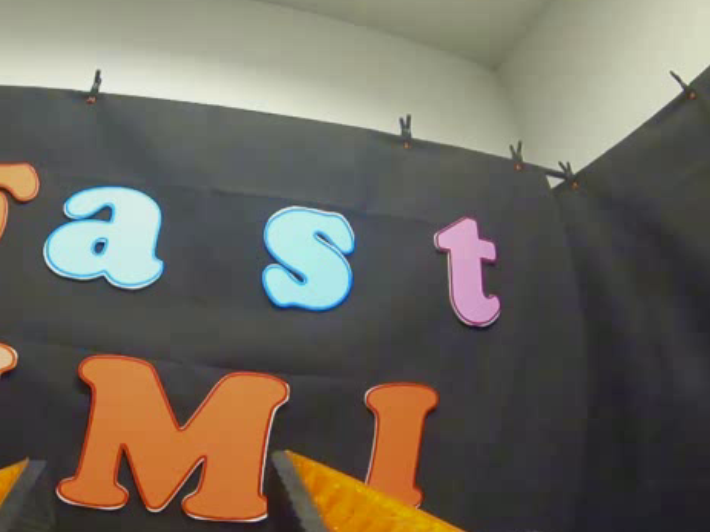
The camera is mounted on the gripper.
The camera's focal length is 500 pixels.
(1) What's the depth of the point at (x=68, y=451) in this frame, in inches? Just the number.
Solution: 24.1
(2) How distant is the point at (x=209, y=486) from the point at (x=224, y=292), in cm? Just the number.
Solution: 37.2
